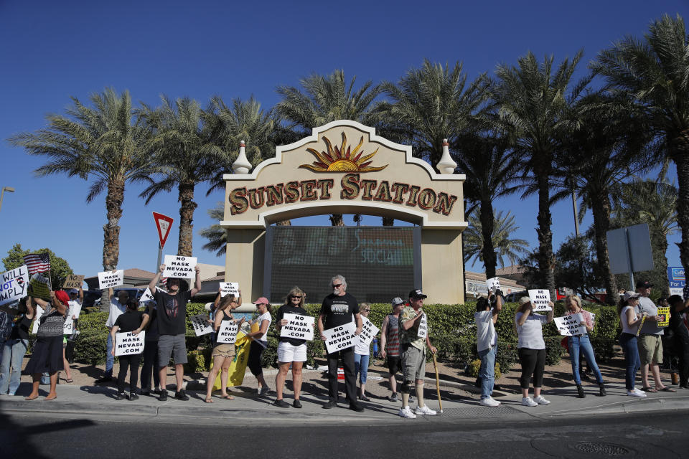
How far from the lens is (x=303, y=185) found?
51.1ft

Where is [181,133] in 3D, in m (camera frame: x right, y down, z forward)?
(-7.36, -4.37, 20.92)

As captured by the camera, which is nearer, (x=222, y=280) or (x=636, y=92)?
(x=636, y=92)

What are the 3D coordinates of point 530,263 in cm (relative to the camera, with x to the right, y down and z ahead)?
(1384, 254, 3447)

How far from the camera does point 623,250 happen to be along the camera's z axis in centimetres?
1012

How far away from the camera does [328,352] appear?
265 inches

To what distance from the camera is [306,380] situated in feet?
29.4

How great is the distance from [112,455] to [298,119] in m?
19.1

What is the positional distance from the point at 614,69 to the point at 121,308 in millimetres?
17103

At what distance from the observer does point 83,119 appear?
19.6 m

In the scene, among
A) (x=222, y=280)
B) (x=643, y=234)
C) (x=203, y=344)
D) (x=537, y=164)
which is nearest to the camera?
(x=643, y=234)

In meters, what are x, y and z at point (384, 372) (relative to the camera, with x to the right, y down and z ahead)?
(0.87, 3.12, 10.06)

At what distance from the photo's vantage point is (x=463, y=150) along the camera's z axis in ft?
71.1

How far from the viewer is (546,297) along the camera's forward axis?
7965 millimetres

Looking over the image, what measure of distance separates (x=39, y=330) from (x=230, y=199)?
8.78 metres

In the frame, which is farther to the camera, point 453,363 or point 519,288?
point 519,288

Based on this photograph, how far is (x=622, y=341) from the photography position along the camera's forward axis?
793 cm

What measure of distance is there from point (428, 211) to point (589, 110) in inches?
292

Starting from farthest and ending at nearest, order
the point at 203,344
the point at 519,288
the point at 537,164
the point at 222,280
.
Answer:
the point at 519,288
the point at 222,280
the point at 537,164
the point at 203,344

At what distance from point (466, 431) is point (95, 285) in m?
48.4

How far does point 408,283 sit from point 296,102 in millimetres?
12334

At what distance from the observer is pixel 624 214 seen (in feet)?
106

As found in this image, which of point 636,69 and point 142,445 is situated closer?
point 142,445
